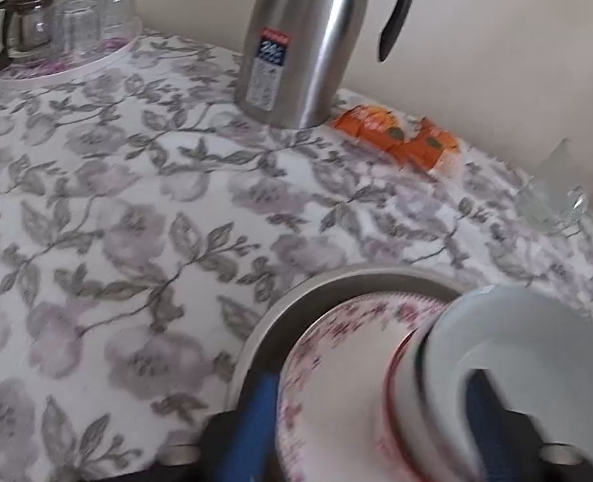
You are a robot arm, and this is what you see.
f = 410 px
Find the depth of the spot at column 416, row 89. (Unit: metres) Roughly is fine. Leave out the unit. 0.56
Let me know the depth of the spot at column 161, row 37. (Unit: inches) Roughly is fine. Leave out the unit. 23
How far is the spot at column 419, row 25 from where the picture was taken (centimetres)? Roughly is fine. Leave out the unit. 49
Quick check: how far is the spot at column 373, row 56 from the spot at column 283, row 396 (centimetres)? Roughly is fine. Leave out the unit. 51
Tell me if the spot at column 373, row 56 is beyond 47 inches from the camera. no
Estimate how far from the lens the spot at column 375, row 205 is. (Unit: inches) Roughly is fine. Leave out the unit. 16
